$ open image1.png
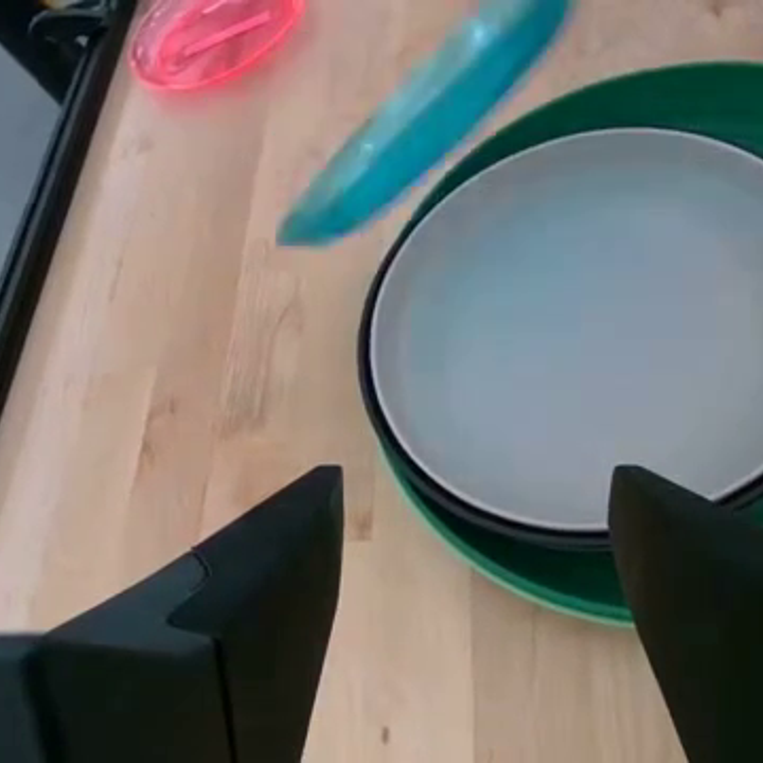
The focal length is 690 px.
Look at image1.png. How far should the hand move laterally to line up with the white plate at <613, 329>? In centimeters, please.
7.3 cm right
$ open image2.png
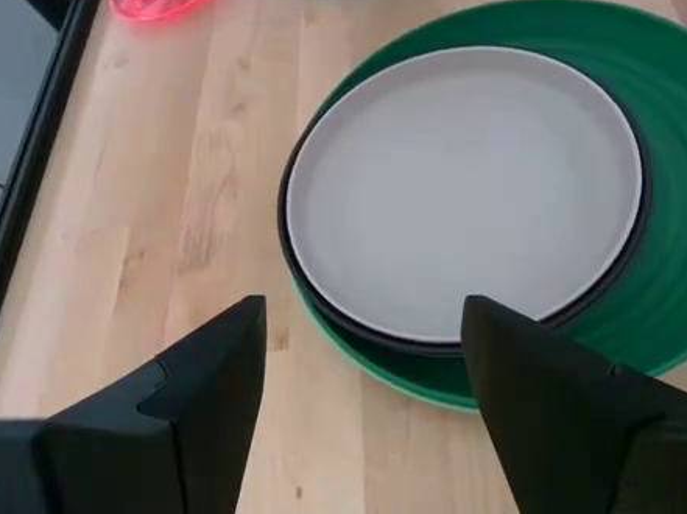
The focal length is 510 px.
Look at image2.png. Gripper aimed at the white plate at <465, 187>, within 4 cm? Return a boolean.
false
